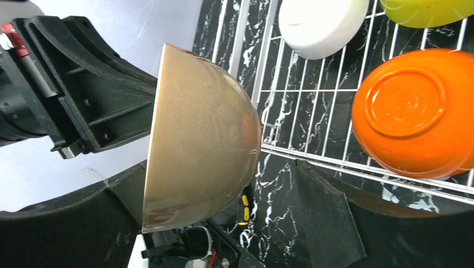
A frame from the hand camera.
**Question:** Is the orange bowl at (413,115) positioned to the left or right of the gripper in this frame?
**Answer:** Right.

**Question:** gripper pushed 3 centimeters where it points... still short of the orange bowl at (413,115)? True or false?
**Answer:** True.

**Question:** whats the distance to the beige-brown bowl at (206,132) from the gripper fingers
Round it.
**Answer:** 0.04 meters.

